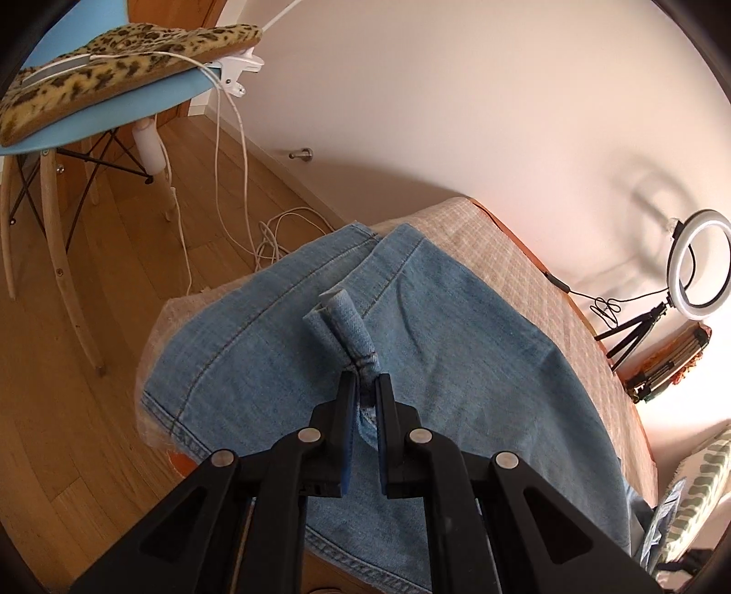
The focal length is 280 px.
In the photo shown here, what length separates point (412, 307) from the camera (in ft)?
0.687

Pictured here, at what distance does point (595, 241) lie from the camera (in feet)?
1.506

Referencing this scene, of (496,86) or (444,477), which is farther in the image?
(496,86)

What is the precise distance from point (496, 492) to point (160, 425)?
6.25 inches

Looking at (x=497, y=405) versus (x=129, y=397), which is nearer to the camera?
(x=497, y=405)

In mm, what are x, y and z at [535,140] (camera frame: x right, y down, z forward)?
(369, -359, 443)

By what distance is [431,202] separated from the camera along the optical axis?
2.155 ft

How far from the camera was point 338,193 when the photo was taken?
0.795 metres

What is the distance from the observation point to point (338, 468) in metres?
0.067

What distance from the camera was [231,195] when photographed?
737mm

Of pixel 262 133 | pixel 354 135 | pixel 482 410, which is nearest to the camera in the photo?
pixel 482 410

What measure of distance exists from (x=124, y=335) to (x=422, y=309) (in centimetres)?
54.7

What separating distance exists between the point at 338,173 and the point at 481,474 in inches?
32.76

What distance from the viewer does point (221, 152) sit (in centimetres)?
83.0

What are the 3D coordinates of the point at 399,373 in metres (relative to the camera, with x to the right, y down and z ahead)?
(0.022, 0.041, 0.171)

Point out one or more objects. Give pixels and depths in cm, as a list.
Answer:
- pants (457, 374): 18.9 cm

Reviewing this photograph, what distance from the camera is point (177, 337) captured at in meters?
0.128

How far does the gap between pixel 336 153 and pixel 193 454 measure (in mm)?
812
